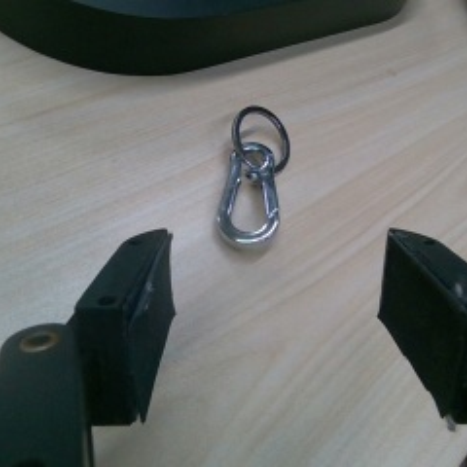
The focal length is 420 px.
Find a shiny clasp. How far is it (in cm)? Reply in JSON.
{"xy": [242, 238], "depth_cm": 15.6}
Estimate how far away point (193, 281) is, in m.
0.149
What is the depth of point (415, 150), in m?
0.220
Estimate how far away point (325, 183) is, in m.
0.189
